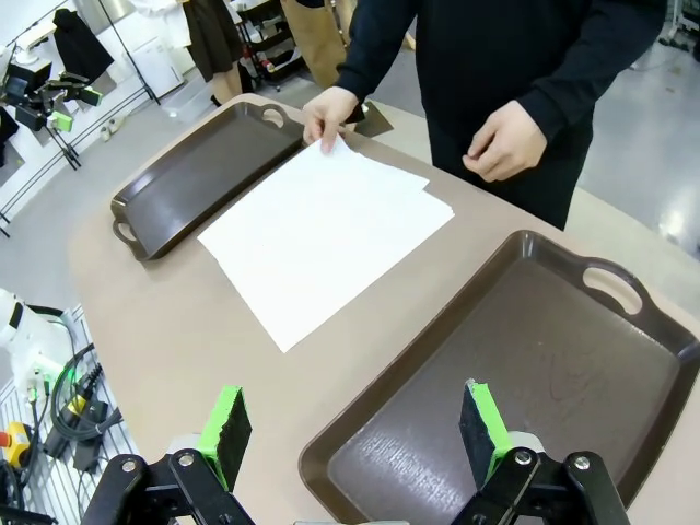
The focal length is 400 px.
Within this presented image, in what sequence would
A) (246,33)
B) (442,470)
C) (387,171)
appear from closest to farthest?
(442,470) → (387,171) → (246,33)

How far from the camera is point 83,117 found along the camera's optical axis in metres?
3.224

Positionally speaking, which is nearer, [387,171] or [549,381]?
[549,381]

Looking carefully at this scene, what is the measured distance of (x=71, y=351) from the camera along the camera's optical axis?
2.415ft

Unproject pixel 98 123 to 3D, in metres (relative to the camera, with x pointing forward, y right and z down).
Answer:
(3.373, -2.712, -1.624)

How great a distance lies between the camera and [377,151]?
0.651 meters

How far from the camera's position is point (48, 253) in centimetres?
247.4

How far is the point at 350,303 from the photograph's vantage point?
492 mm

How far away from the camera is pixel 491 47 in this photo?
1.666 feet

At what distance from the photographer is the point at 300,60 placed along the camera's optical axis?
2785 millimetres

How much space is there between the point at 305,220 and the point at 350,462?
0.360 m

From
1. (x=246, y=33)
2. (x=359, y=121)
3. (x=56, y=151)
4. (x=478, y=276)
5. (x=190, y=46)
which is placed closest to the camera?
(x=478, y=276)

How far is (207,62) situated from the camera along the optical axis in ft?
6.104

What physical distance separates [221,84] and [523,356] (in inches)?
89.41

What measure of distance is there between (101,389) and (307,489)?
55.3 cm

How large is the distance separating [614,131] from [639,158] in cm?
23.4

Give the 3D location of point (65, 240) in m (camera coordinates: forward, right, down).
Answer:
(2.489, -2.243, -0.275)

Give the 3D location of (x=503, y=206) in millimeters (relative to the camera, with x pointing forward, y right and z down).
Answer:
(523, 211, -97)

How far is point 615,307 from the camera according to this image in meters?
0.393

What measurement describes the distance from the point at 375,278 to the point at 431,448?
0.740 ft

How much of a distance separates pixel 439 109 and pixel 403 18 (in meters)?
0.198

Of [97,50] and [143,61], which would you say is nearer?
[97,50]

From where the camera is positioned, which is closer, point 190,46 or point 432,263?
point 432,263
